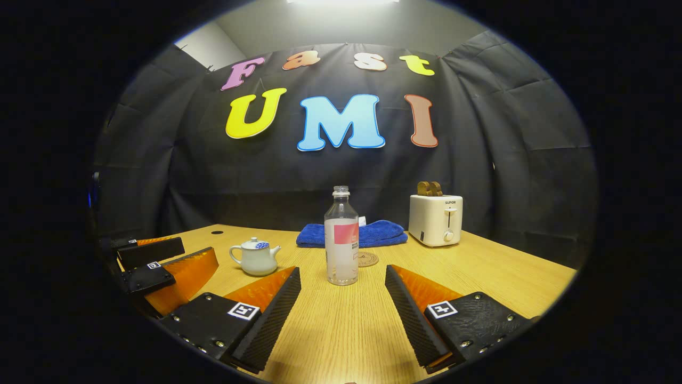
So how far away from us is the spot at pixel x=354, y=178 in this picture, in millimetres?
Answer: Its depth is about 656 mm.
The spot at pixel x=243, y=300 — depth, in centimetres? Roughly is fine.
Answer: It's about 8 cm away.
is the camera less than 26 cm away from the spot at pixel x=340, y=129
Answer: nope
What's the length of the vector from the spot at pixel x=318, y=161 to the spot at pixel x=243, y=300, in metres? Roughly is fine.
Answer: The distance is about 0.62 m.
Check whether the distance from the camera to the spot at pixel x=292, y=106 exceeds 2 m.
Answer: nope
